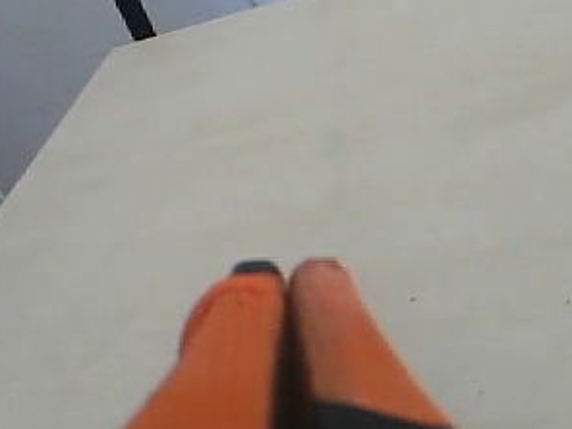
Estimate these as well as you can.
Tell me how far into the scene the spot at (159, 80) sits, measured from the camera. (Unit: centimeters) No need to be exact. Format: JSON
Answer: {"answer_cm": 72}
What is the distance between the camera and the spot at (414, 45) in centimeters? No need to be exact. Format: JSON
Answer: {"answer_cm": 59}
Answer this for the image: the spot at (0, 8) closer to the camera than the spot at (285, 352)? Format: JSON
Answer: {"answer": false}
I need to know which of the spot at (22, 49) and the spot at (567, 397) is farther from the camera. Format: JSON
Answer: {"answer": "spot at (22, 49)"}
